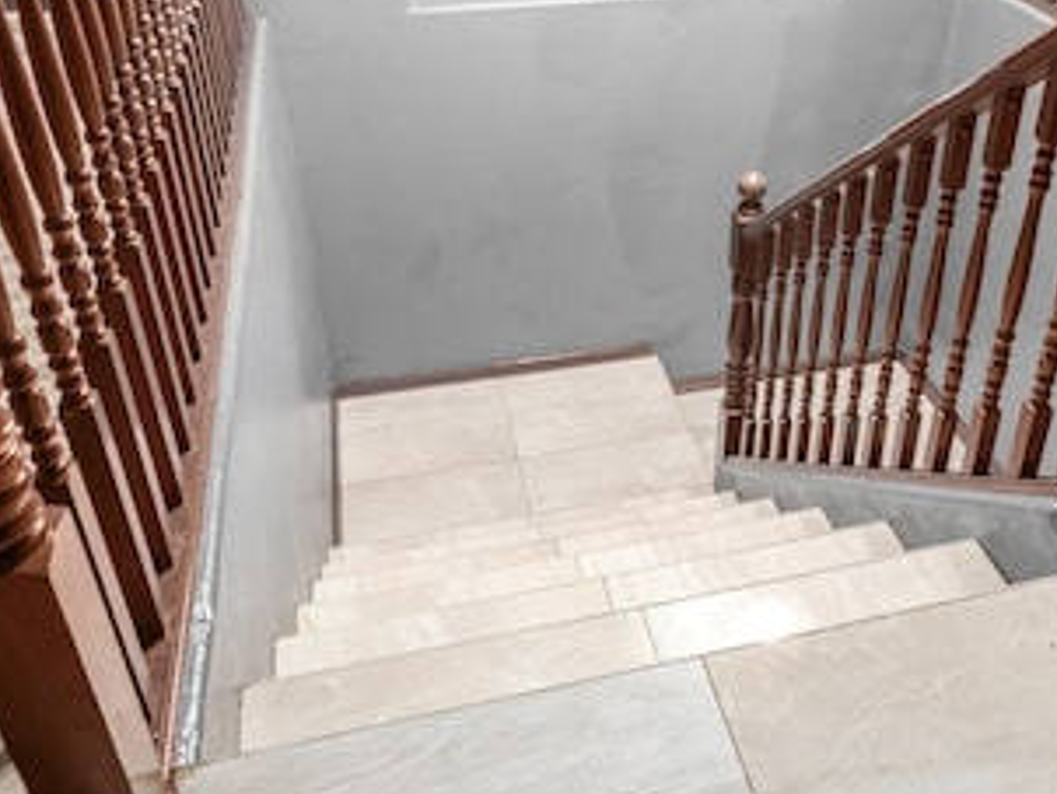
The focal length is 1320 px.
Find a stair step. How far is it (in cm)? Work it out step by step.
Position in the image: (600, 648)
Edge pixels: (243, 718), (992, 564)
Size in pixels = √((992 - 243)² + (718 - 564)²) = 765 px
True size ≈ 92.1 cm
Distance from the camera = focal length × true size / size in pixels = 1320 × 92.1 / 765 = 158.9 cm
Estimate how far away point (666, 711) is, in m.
1.273
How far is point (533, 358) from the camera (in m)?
4.004
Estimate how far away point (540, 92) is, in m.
3.513
